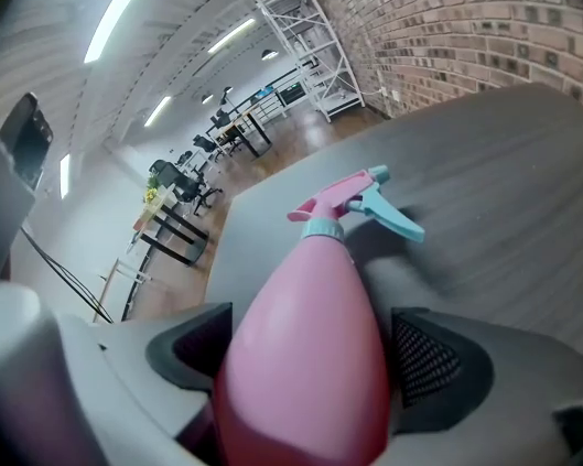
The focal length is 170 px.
Query: When you look at this picture and think about how far things are from the camera, which would you say is nearer, the point at column 377, row 305 or the point at column 332, row 105?
Result: the point at column 377, row 305
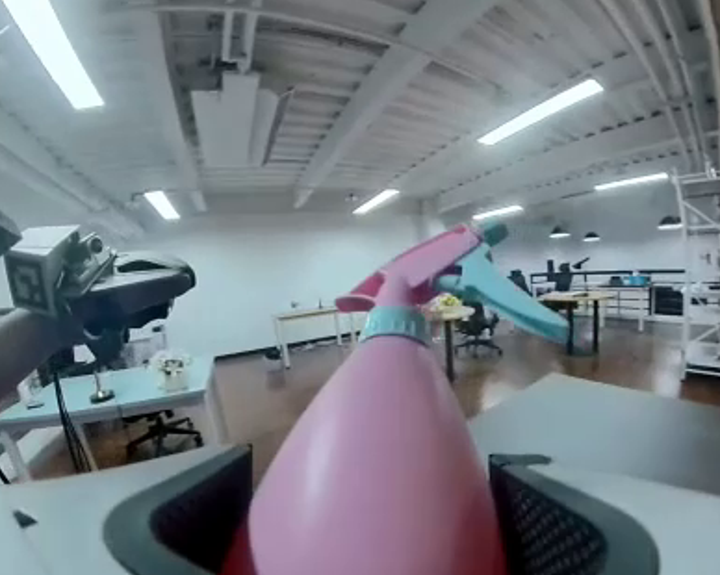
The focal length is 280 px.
Query: When you look at this picture and think about how far things are from the camera, which would you say is nearer, the point at column 592, row 145 or the point at column 264, row 106?
Result: the point at column 264, row 106
